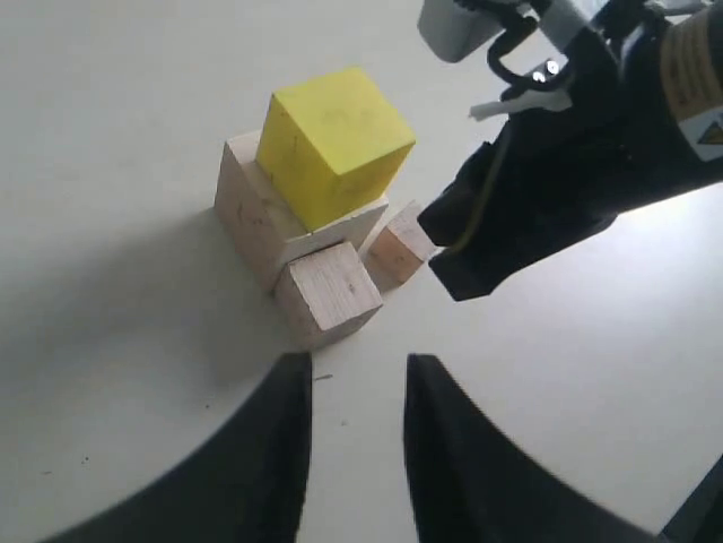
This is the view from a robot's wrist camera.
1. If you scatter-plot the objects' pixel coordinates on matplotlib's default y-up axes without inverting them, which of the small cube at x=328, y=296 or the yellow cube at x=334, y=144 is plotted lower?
the yellow cube
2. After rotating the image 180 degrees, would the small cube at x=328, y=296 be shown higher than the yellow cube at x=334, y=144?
yes
